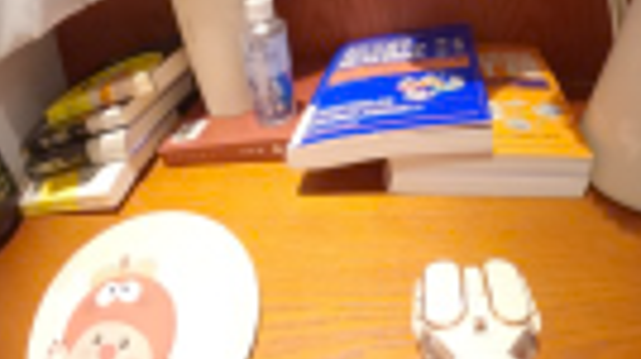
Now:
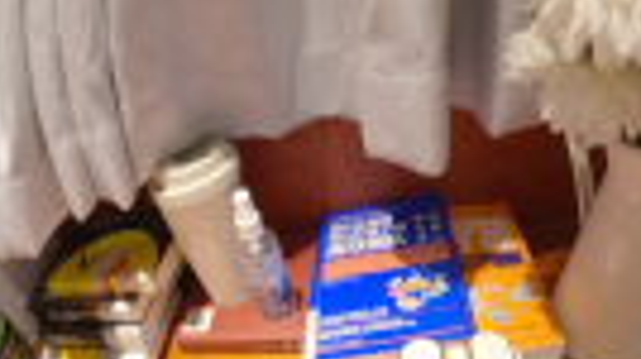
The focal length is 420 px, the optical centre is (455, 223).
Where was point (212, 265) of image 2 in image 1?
[215, 63]
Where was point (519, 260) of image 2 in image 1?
[545, 87]
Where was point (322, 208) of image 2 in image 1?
[341, 34]
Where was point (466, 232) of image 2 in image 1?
[490, 61]
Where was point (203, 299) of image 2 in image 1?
[200, 113]
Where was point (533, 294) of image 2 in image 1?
[558, 113]
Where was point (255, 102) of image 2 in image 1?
out of view
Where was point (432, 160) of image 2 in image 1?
out of view
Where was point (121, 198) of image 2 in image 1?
out of view
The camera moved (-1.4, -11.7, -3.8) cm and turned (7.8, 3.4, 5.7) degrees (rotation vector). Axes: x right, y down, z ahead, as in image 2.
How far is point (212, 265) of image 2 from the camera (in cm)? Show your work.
In image 1: (215, 63)
Lens distortion: too large to triangulate
Estimated depth: about 34.8 cm
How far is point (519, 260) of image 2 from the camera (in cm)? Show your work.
In image 1: (545, 87)
Lens distortion: too large to triangulate
Estimated depth: about 42.0 cm
